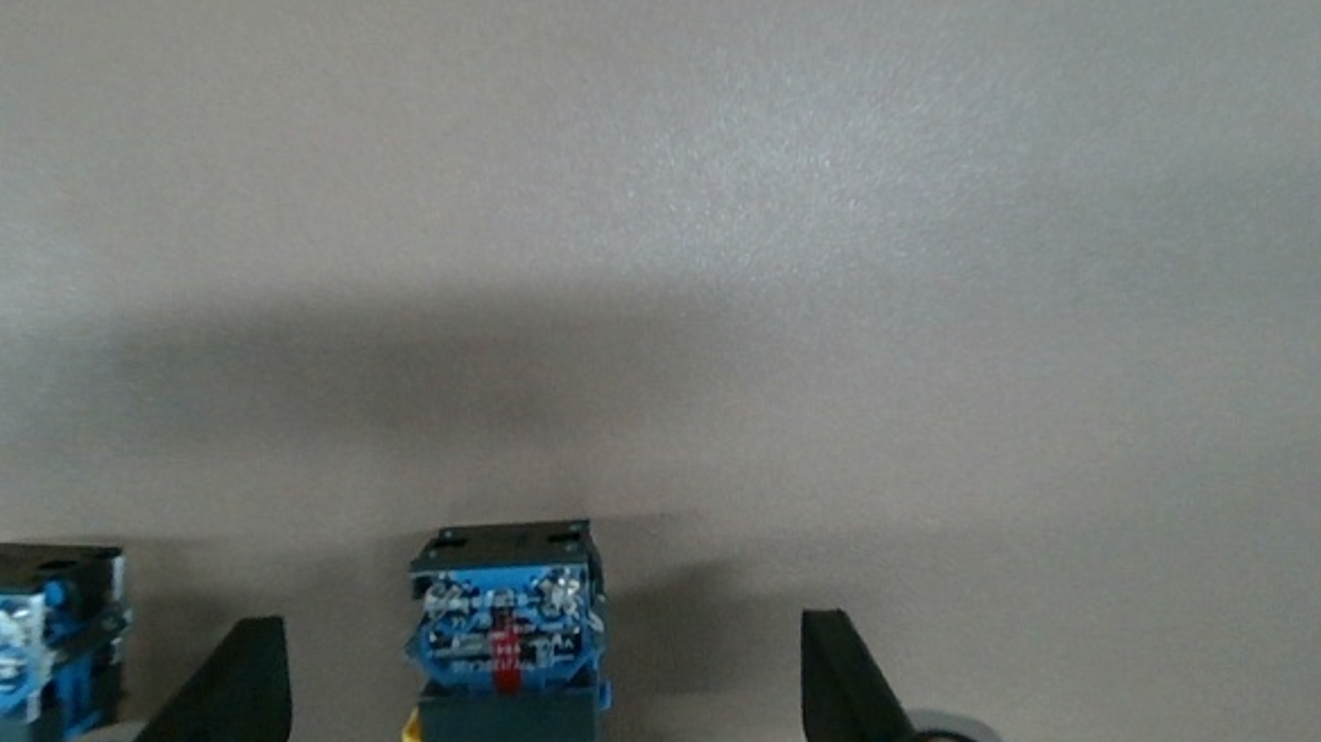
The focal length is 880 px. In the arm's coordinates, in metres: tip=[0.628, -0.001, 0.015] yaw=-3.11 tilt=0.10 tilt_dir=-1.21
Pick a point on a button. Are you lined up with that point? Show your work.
Button: pixel (514, 648)
Going straight down, the gripper lands at: (544, 629)
Error right in the picture ~ -0.006 m
Error up in the picture ~ -0.004 m
Picture right, in the arm's axes = (cos(yaw), sin(yaw)) = (cos(-3.11), sin(-3.11)) = (-1.000, -0.032)
Picture up, in the arm's axes = (-sin(yaw), cos(yaw)) = (0.032, -1.000)
Move = error right * picture right + error up * picture up = -0.006 * (-1.000, -0.032) + (-0.004) * (0.032, -1.000) = (0.006, 0.004) m
Target = tip + move = (0.628, -0.001) + (0.006, 0.004) = (0.634, 0.003) m
Length of the move = sqrt(0.006**2 + 0.004**2) = 0.007 m
Lined up (within 0.02 m)? 0.007 < 0.02, so yes
